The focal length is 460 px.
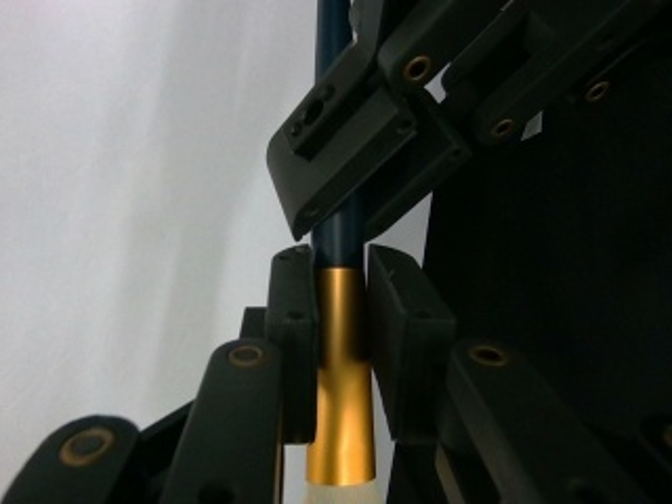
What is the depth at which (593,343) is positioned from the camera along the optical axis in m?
0.204

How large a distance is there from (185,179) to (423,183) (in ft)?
0.338

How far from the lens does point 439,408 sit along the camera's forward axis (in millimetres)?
71

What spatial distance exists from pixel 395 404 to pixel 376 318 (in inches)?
0.70

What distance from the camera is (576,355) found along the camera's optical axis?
203 mm

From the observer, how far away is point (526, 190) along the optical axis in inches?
7.99

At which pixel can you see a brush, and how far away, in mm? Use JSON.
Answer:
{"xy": [341, 355], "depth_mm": 88}

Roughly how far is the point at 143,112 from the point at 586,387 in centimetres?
21.4

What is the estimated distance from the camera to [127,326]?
0.526 feet

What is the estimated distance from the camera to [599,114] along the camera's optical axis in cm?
21.2

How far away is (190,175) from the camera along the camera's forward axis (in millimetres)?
169

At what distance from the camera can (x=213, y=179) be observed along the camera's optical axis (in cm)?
17.0

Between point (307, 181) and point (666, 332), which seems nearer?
point (307, 181)

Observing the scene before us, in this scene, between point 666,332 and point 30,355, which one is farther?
point 666,332

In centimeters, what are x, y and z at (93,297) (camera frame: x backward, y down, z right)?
(-15.8, 1.6, -8.8)

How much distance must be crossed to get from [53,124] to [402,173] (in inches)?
5.32

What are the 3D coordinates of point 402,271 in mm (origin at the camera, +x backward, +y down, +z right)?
(-86, 4, 12)

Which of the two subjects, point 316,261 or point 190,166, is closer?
point 316,261
